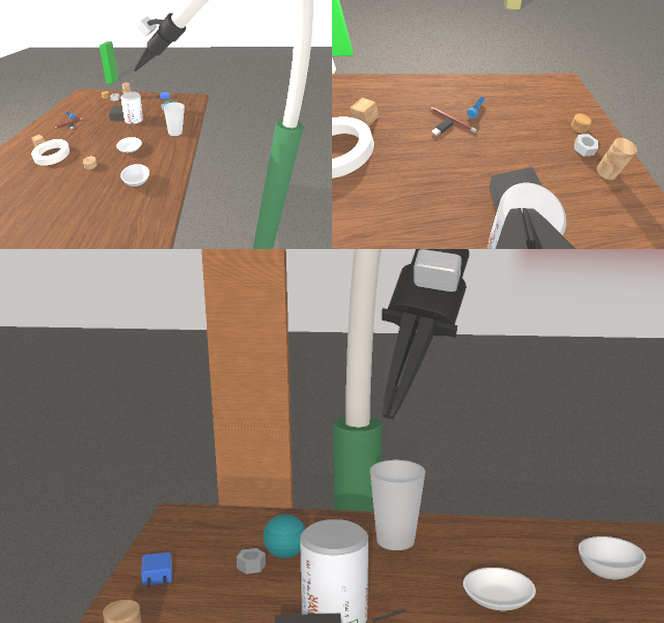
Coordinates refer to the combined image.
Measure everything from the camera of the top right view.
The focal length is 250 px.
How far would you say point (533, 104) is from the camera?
0.59 meters

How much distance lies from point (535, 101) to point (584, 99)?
0.419 ft

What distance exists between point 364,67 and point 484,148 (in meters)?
1.81

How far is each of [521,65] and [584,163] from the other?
1.86 meters

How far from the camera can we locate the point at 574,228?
1.276 ft

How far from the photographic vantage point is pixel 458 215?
0.38 m

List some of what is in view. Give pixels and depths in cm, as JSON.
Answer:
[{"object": "nut", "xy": [587, 141], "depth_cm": 51.1}, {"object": "USB stick", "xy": [443, 127], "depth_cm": 48.3}]

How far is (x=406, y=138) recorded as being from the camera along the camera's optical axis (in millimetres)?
462

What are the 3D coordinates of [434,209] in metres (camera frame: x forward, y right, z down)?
(0.377, -0.094, 0.125)

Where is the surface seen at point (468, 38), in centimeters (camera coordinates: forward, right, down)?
(246.8, -28.7, -84.8)

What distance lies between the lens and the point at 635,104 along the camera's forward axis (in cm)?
205.4

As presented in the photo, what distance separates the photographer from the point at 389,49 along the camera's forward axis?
213.6 cm

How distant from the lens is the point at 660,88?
2288 mm

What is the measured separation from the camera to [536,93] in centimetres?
61.7

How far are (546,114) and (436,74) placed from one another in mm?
282
